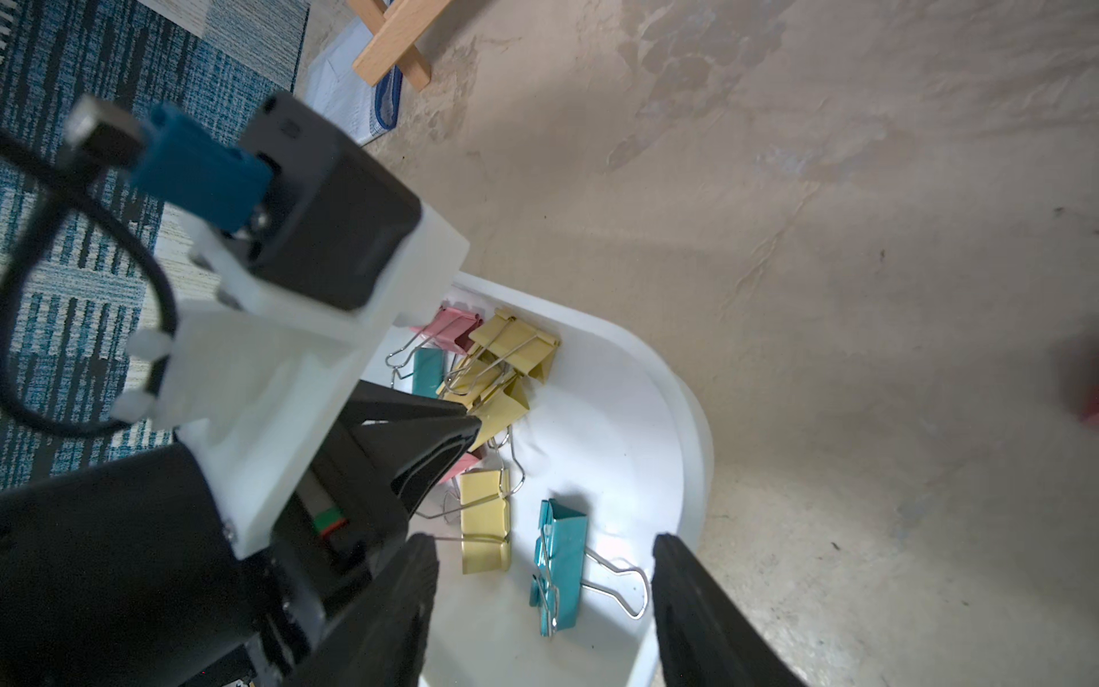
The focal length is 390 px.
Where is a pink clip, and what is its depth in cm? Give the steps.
Location: (452, 325)
Edge pixels: (437, 346), (455, 308)
Span in pixels = √((455 - 437)² + (346 - 308)²) = 42 px
Actual span ≈ 2.8 cm
Depth = focal length · actual span / span in pixels = 390 · 2.8 / 42 = 26.0 cm
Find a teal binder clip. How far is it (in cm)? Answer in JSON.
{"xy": [562, 523], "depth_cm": 19.1}
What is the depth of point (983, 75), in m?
0.132
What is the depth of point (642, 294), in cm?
19.7
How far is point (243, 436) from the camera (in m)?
0.101
